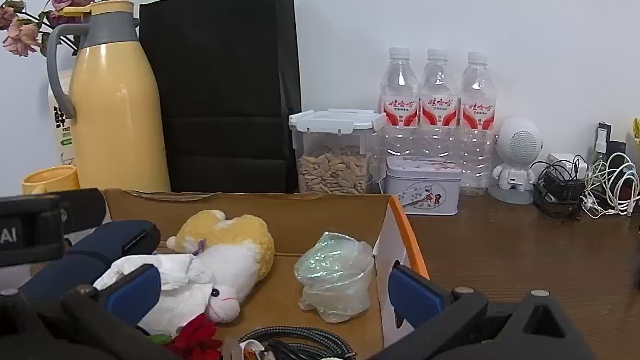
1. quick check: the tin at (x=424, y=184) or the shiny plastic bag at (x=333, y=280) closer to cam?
shiny plastic bag
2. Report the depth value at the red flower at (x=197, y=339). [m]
0.173
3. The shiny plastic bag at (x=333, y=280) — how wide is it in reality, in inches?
2.3
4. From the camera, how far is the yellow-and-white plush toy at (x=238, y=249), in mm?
281
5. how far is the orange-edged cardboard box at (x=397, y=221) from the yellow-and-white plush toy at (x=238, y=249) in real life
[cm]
13.5
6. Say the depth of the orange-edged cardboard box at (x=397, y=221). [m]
0.282
